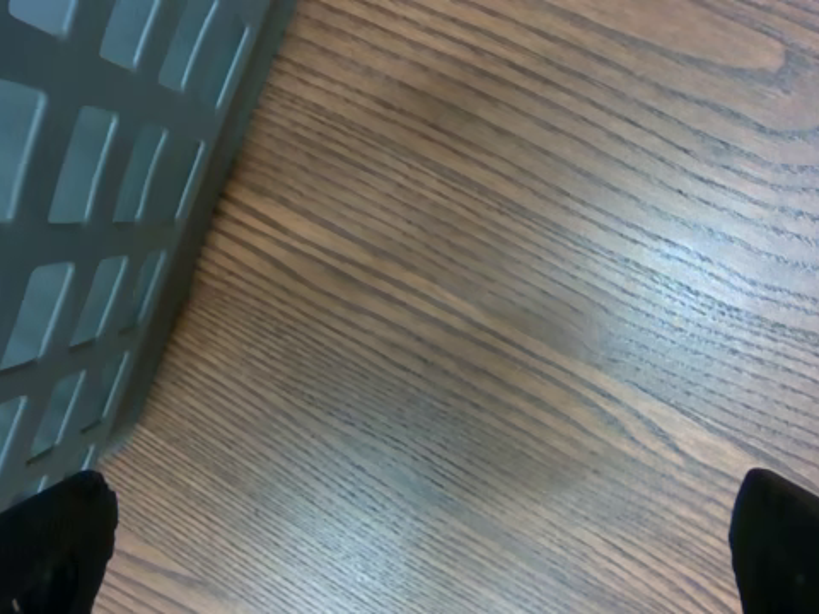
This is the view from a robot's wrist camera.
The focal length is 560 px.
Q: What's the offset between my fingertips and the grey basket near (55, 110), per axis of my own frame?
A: left: 7.8cm / up: 5.8cm / forward: 5.8cm
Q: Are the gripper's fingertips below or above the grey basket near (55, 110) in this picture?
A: below
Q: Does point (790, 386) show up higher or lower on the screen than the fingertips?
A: higher
